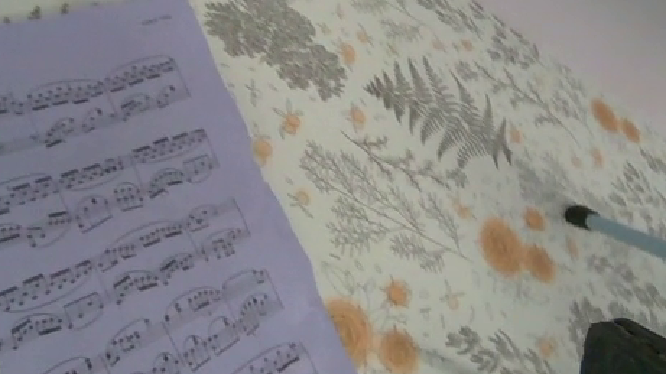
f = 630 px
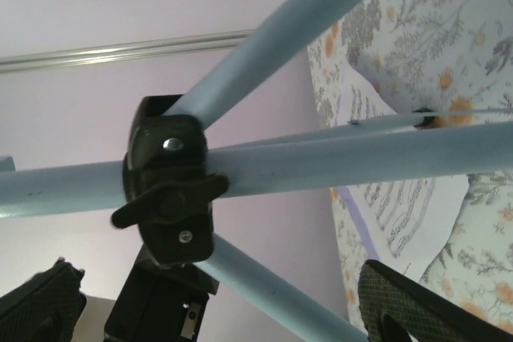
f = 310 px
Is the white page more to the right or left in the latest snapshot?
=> Right
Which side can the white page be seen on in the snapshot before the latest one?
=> Left
